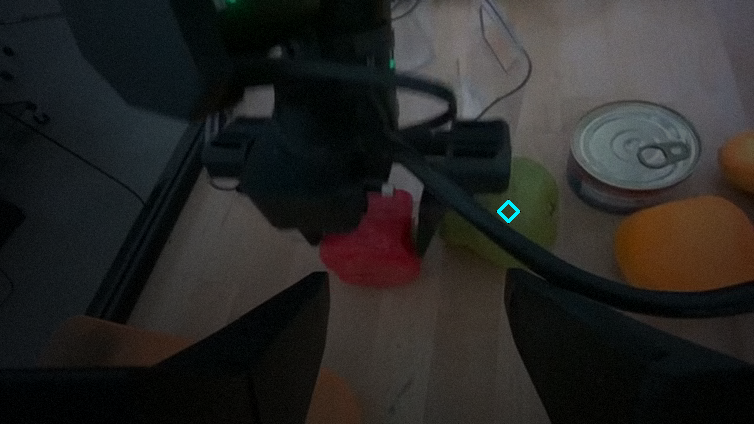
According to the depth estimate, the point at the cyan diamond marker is 0.26 meters from the camera.
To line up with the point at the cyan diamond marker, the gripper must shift right.
